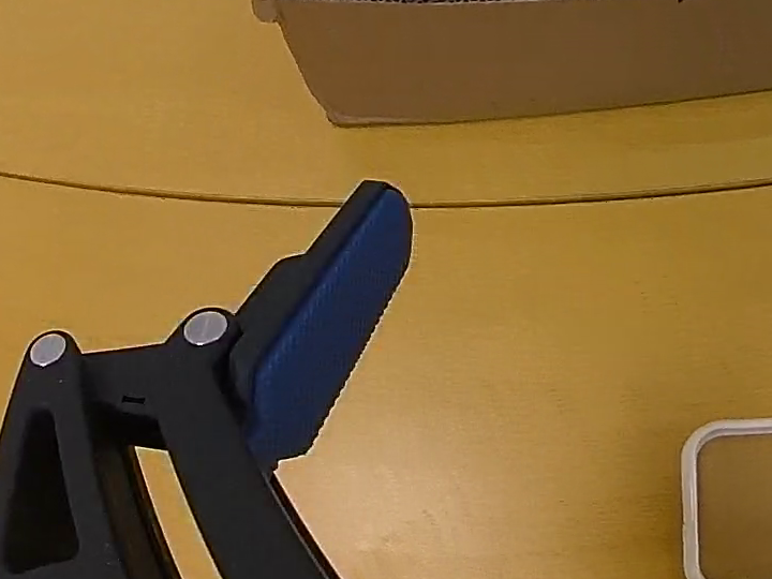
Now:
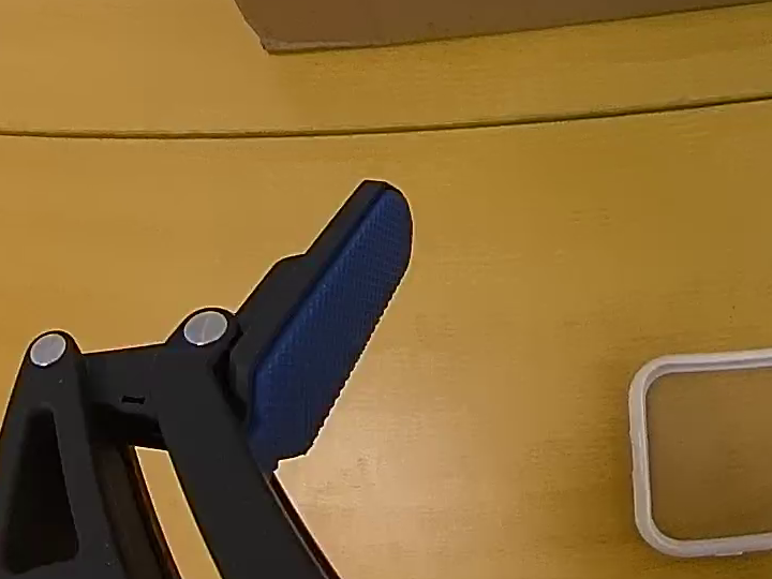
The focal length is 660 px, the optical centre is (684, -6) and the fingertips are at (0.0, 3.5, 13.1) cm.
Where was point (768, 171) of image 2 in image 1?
out of view
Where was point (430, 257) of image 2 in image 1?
[495, 324]
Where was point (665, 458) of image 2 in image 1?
[713, 514]
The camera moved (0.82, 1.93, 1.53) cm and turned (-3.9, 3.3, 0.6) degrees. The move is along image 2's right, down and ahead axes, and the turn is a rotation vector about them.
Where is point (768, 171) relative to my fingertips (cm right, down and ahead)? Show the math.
Match in image 1: out of view, so can't triangulate
Depth ≈ 27.3 cm
Right of the camera ≈ 3.6 cm
Down from the camera ≈ 7.5 cm
From the fingertips = (right, down, depth) - fingertips = (3.6, 7.5, 27.3) - (0.0, 3.5, 13.1) = (3.6, 4.0, 14.2) cm
Between the fingers? no
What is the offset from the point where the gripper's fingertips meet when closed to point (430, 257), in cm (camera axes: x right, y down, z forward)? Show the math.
Match in image 1: (495, 324)
Lens distortion: too large to triangulate
Depth ≈ 22.7 cm
Right of the camera ≈ -9.8 cm
Down from the camera ≈ 10.2 cm
From the fingertips = (right, down, depth) - fingertips = (-9.8, 10.2, 22.7) - (0.0, 3.5, 13.1) = (-9.8, 6.7, 9.6) cm
Between the fingers? no
